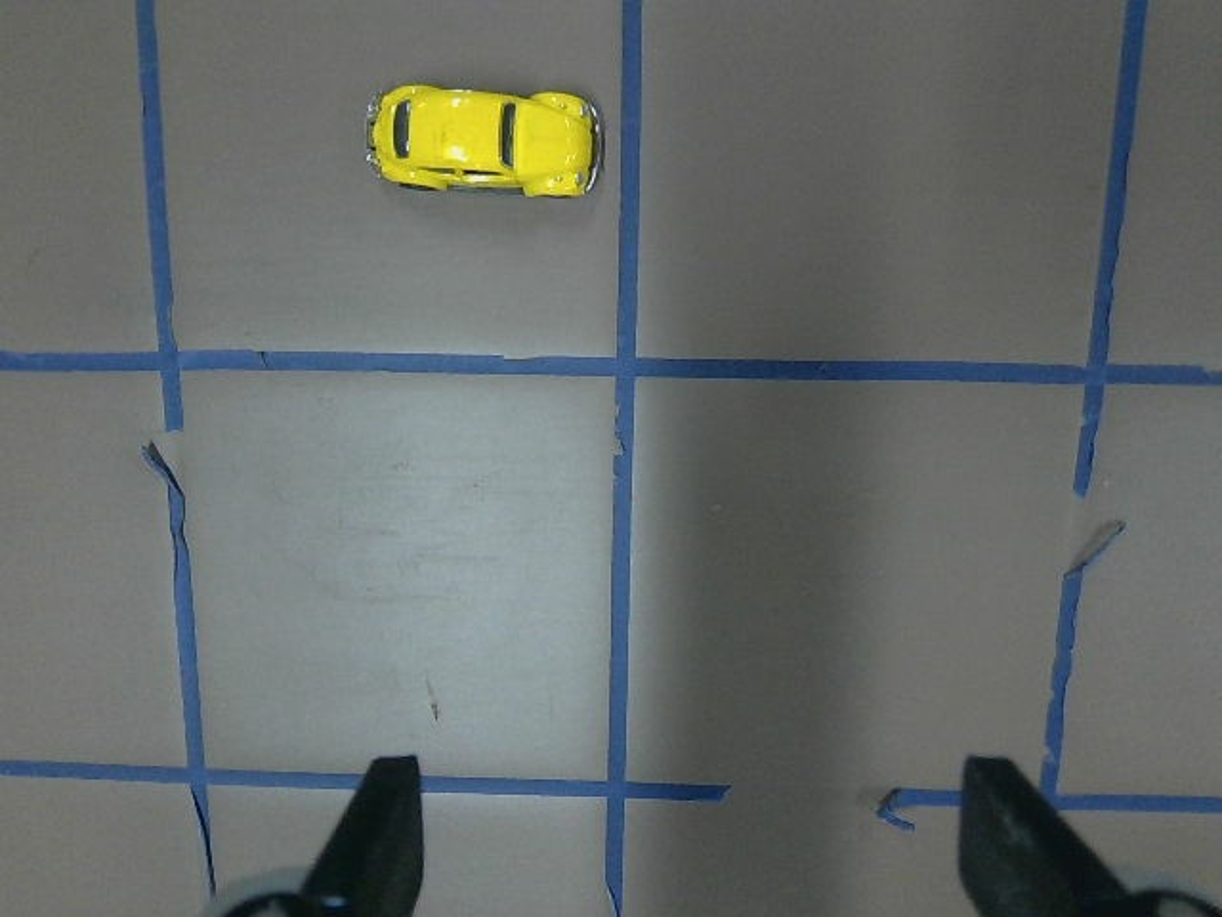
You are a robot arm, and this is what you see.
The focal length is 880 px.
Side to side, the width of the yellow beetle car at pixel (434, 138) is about four centimetres.
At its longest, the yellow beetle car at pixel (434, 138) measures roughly eleven centimetres.
